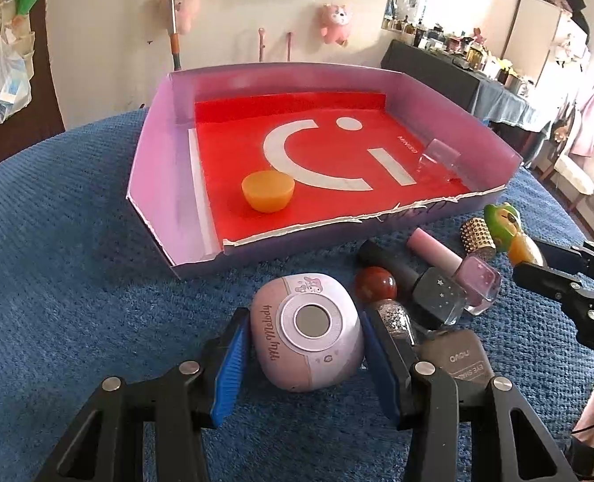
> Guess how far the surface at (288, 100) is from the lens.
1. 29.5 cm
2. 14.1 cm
1.
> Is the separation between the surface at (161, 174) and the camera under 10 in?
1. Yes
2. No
1.
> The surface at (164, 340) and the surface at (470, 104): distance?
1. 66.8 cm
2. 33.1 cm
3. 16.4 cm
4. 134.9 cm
4.
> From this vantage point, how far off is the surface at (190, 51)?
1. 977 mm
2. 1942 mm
1.
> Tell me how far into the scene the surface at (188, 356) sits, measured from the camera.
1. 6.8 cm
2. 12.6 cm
2.
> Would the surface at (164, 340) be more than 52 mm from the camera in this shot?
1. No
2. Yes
2.
